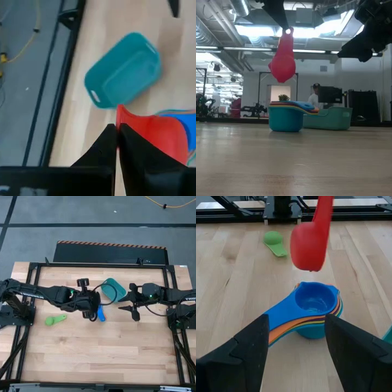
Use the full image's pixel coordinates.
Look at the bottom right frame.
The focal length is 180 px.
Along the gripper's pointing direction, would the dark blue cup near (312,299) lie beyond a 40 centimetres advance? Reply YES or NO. NO.
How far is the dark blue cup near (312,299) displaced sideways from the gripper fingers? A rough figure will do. Best guess: 4 centimetres right.
